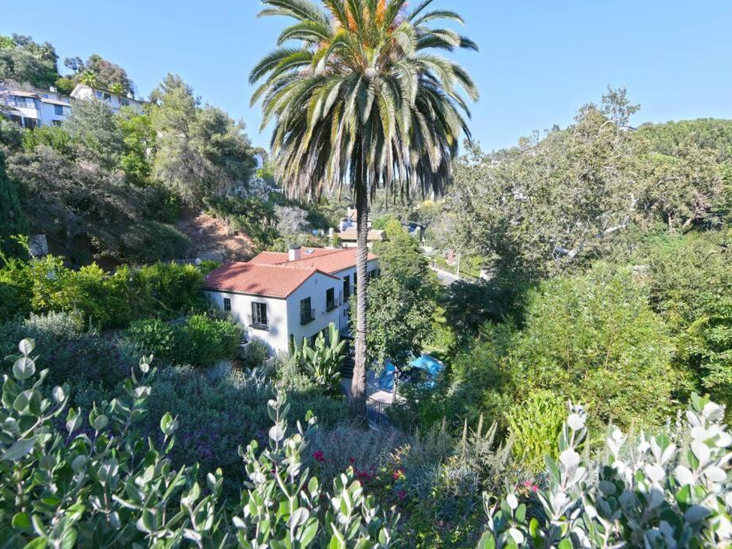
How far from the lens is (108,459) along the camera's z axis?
1.97 m

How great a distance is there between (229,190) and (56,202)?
15653 mm

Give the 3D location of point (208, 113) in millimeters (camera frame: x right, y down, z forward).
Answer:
(-13831, -14117, 31548)

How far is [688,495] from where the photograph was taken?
5.26ft

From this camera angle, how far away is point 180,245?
27.5 metres

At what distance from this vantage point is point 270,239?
116ft

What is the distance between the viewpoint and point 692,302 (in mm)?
11138

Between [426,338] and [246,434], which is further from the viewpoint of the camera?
[426,338]

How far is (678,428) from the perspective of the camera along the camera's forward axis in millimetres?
5497

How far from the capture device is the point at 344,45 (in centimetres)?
798

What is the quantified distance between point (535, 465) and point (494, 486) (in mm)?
1358

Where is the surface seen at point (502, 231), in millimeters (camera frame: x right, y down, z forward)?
(6681, -2083, 17447)

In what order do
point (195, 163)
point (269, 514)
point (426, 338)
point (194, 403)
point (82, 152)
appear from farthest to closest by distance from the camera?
point (195, 163), point (82, 152), point (426, 338), point (194, 403), point (269, 514)

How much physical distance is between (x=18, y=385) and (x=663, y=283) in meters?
15.9

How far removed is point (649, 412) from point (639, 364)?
1.03m

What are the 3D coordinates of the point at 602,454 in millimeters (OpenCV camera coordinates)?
(3365, 2564, 5071)

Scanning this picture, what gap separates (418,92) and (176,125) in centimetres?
3037

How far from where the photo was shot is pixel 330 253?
25255 mm

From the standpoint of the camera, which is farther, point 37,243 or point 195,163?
point 195,163

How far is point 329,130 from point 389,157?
6.71ft

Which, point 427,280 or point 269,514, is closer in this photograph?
point 269,514

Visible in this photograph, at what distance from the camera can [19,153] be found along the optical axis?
20.7m

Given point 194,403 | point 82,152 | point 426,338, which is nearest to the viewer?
point 194,403
